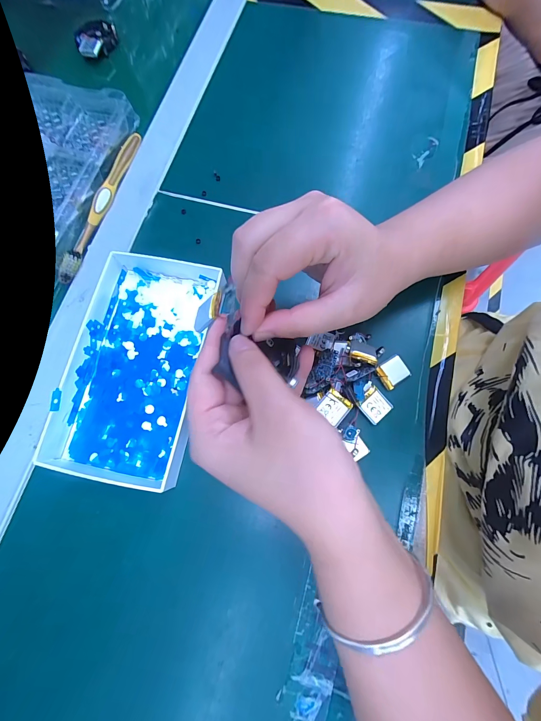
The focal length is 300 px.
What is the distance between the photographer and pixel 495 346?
0.306 m

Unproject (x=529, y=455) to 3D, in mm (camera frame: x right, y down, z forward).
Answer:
(168, 62, 195)

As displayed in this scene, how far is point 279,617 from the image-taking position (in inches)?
8.09

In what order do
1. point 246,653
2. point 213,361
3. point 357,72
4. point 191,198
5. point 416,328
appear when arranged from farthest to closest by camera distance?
point 357,72 → point 191,198 → point 416,328 → point 246,653 → point 213,361

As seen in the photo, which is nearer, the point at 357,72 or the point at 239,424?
the point at 239,424

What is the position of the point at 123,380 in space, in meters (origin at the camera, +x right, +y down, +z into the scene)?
(-0.121, 0.016, 0.248)

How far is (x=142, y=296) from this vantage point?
264 mm

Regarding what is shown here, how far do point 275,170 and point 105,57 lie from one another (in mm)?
271

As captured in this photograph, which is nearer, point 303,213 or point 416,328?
point 303,213

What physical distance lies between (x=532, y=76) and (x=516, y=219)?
0.477 m

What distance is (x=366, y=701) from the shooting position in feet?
0.563

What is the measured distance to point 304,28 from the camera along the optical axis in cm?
36.0

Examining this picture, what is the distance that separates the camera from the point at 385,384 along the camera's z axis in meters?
0.241

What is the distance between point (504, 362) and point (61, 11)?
70.7 centimetres

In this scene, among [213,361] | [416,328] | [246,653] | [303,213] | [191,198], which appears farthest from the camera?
[191,198]

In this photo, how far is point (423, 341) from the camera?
253 mm

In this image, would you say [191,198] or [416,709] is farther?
[191,198]

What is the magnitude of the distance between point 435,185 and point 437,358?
0.182m

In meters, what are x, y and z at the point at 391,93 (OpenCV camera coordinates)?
(0.130, -0.288, 0.325)

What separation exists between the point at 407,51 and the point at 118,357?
17.98 inches

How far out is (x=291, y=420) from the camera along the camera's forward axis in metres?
0.145

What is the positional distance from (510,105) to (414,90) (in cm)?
30.7

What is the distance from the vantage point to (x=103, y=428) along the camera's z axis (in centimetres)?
24.0
